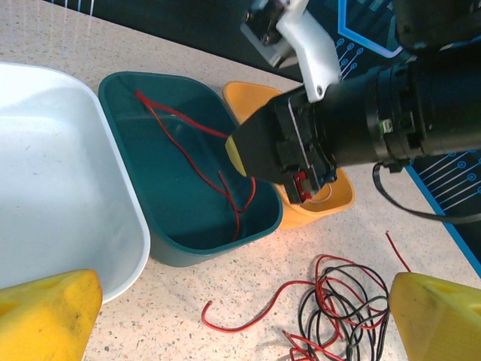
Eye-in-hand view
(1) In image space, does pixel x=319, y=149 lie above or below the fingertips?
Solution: Pixel x=319, y=149 appears above the fingertips in the photo.
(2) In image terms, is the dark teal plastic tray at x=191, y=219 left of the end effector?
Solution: Yes
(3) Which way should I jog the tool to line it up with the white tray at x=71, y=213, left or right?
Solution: For the white tray at x=71, y=213, it's left.
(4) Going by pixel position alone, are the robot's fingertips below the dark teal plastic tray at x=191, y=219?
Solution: Yes.
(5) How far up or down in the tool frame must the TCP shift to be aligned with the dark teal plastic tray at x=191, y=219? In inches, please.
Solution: The gripper should go 5.0 in down.
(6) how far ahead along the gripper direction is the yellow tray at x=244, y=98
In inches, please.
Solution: The yellow tray at x=244, y=98: 16.9 in.
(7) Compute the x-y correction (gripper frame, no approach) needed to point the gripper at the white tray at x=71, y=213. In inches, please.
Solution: Go 6.7 in left and 3.4 in down.
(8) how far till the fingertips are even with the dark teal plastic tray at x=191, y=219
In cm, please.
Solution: Roughly 21.9 cm ahead of the tips.
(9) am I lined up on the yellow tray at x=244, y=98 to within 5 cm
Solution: Yes
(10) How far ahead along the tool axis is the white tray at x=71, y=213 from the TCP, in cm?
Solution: Approximately 16.7 cm.
